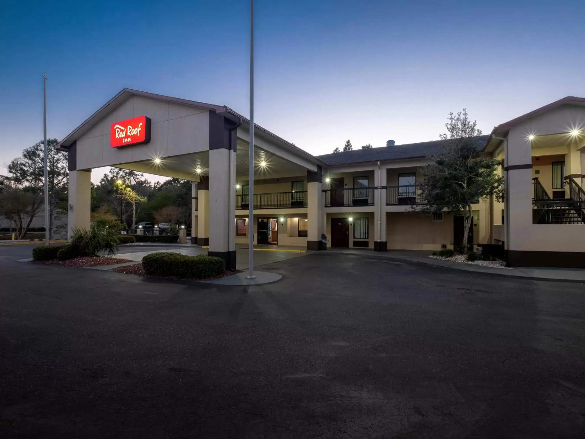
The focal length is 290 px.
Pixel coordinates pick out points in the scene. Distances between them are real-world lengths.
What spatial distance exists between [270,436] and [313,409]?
539 mm

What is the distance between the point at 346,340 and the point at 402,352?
86 cm

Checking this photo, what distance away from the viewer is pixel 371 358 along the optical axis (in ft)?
12.8

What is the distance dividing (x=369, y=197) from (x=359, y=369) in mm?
18029

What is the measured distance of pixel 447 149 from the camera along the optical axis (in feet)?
48.1

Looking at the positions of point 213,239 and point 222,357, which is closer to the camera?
point 222,357

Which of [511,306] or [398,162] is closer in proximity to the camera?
[511,306]

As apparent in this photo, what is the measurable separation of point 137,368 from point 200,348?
2.75ft

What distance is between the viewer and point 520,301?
22.7 feet

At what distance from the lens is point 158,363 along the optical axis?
380cm

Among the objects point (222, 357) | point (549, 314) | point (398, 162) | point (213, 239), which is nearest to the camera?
point (222, 357)

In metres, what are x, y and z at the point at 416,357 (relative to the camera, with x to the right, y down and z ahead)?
(1.70, 1.88, 3.93)

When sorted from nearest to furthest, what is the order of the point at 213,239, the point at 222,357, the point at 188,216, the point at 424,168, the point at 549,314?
the point at 222,357 → the point at 549,314 → the point at 213,239 → the point at 424,168 → the point at 188,216

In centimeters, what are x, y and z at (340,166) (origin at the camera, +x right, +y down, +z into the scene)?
(341, -376, 2048)

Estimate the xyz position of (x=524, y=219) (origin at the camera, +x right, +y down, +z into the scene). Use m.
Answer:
(9.85, 0.00, 12.13)

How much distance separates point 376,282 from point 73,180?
1613 cm

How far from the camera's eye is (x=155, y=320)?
560cm

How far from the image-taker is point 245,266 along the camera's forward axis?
1248cm

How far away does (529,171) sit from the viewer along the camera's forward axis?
12152mm

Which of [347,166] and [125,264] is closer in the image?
[125,264]

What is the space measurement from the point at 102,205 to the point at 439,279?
4247cm

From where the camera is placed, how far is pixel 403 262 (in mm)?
13953

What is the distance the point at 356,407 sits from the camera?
2.81 m
